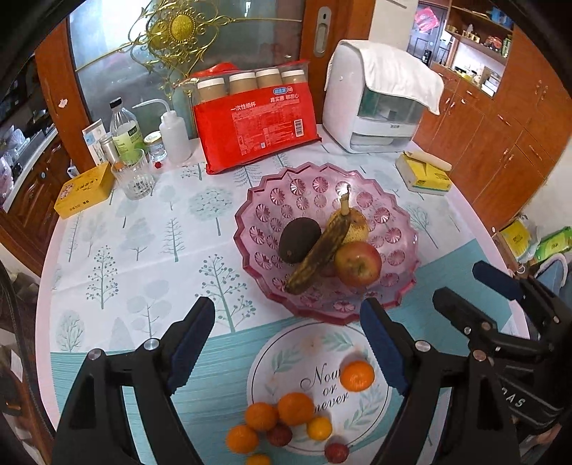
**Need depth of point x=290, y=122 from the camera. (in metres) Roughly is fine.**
about 0.44 metres

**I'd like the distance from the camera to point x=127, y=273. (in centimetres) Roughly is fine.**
about 31 centimetres

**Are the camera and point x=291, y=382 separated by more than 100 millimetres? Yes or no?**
yes

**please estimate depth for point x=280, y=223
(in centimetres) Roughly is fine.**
about 36 centimetres

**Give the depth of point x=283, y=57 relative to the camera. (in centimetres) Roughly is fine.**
about 45 centimetres

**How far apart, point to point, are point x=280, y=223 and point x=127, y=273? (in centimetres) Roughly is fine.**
about 28 centimetres

